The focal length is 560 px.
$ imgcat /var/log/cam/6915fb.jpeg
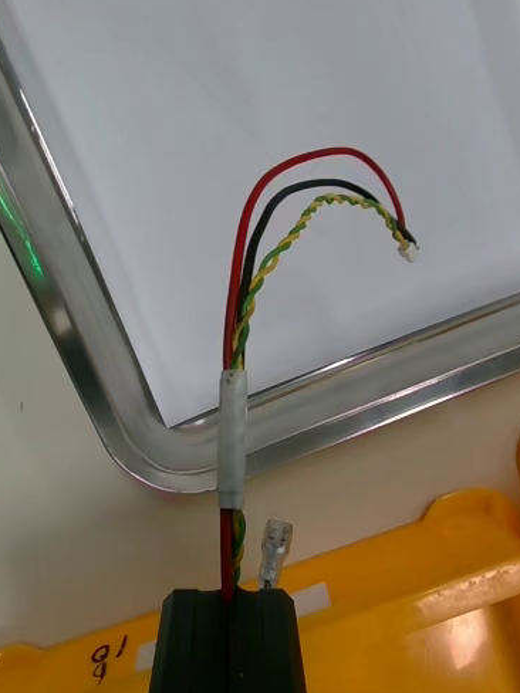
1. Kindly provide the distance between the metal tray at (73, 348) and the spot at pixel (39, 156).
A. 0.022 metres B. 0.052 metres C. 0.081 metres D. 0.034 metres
C
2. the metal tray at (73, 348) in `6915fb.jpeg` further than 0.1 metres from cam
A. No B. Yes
B
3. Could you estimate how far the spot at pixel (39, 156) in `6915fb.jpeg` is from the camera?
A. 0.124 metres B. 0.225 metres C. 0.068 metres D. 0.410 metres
B
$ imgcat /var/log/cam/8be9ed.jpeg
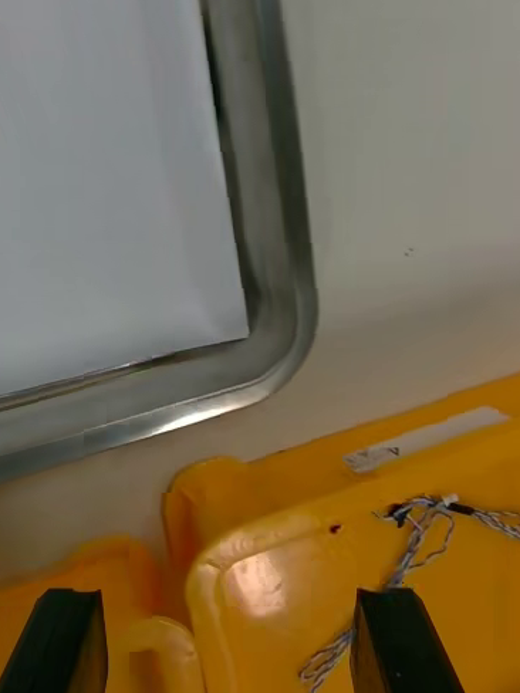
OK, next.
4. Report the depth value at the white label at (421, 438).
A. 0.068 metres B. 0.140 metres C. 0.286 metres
C
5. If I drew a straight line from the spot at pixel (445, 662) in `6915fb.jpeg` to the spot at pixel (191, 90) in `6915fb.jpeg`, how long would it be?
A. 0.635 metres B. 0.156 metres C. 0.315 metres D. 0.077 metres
C
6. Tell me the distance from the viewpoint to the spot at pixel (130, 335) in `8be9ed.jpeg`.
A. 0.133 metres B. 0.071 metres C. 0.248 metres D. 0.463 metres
C
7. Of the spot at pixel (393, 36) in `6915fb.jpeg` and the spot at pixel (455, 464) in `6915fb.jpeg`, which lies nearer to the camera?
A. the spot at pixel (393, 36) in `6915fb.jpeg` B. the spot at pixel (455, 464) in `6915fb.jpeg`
A
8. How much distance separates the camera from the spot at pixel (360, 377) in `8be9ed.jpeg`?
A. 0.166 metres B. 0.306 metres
B
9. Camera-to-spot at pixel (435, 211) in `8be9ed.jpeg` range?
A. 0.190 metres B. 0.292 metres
B
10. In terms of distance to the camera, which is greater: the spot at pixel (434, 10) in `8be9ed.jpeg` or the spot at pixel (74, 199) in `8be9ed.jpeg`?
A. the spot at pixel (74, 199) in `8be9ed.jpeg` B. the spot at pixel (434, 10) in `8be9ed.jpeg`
B
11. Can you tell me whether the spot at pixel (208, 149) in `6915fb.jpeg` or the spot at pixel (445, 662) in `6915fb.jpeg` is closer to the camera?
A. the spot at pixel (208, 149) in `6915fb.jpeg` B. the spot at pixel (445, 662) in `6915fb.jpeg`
A
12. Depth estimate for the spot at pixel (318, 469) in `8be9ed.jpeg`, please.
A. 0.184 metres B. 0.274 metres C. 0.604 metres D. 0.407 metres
B
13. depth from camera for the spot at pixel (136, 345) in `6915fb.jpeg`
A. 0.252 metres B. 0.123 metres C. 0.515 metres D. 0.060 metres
A
